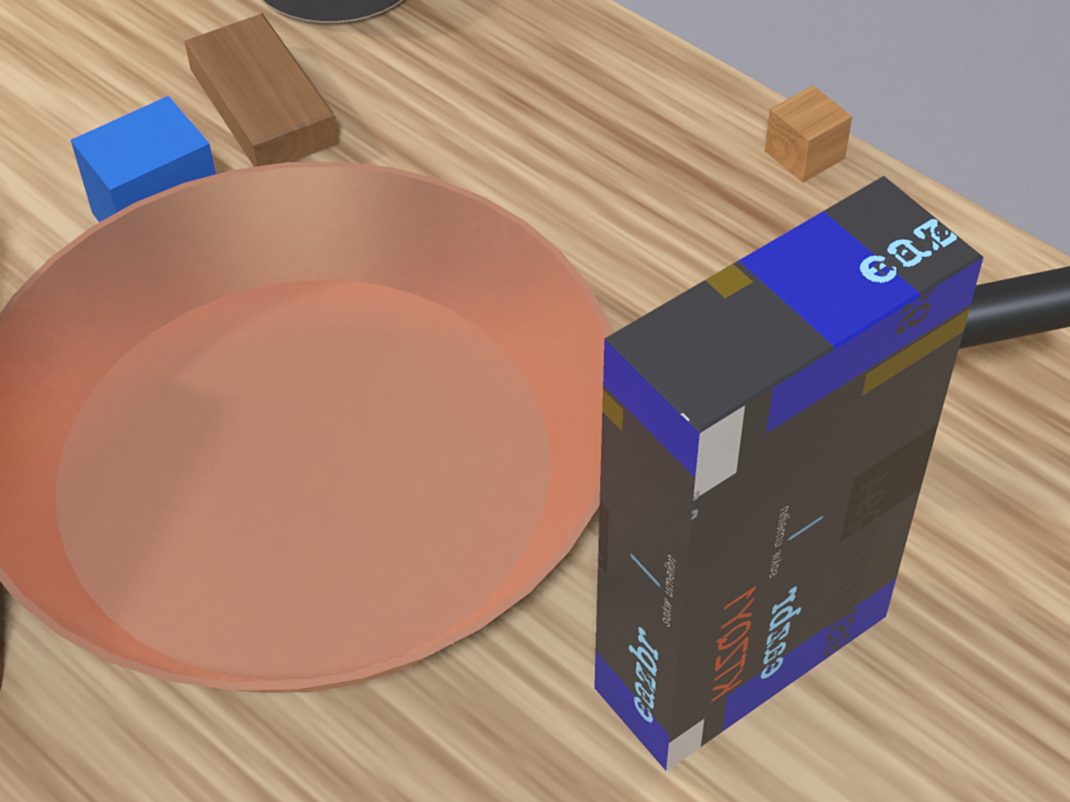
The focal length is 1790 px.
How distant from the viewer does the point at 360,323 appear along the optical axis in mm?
720

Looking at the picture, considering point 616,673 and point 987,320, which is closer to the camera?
point 616,673

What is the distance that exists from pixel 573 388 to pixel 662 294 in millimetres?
81

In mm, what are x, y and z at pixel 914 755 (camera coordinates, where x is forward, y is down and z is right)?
(604, 119, 128)

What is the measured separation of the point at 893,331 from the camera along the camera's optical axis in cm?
48.5

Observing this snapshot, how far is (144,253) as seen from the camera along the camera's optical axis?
2.328 ft

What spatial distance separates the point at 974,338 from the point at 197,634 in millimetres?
295

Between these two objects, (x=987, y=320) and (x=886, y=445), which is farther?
(x=987, y=320)

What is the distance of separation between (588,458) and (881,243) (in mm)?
181

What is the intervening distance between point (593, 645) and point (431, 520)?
78 mm

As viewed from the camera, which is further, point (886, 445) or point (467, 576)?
point (467, 576)

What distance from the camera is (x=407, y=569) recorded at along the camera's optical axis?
0.647 meters

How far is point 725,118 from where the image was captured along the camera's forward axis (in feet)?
2.615

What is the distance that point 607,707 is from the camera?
0.616 meters

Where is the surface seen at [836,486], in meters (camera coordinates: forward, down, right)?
(0.531, 0.025, 0.089)

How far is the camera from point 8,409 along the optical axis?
2.175ft

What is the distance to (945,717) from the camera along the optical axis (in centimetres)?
61.2
